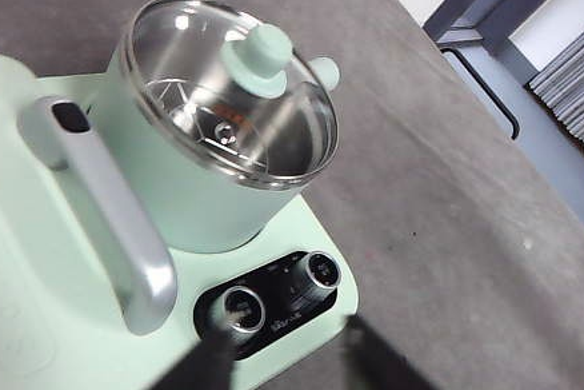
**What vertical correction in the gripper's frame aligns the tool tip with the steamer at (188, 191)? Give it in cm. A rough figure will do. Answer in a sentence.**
You'd move 6 cm down.

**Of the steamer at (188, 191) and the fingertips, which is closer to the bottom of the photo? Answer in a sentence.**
The fingertips are closer to the bottom edge than the steamer at (188, 191).

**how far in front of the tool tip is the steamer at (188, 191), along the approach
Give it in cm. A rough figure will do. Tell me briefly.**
24 cm along the approach axis.

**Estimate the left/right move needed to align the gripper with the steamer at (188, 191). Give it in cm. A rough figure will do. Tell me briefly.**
About 6 cm to the left.

